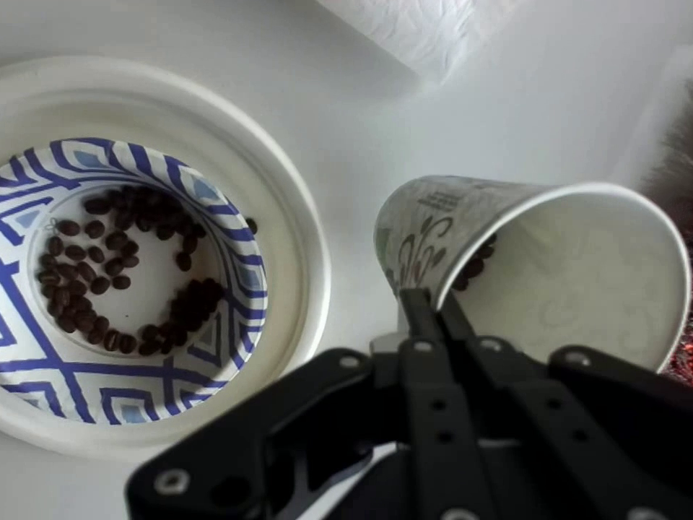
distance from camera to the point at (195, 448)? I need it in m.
Approx. 0.092 metres

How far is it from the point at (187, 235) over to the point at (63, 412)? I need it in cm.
Approx. 11.3 centimetres

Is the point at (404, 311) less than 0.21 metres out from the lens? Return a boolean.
True

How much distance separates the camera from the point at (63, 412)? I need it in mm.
Approx. 275 millimetres

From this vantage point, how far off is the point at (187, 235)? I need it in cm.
Approx. 28.4 centimetres

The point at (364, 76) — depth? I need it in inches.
Approx. 10.7 inches

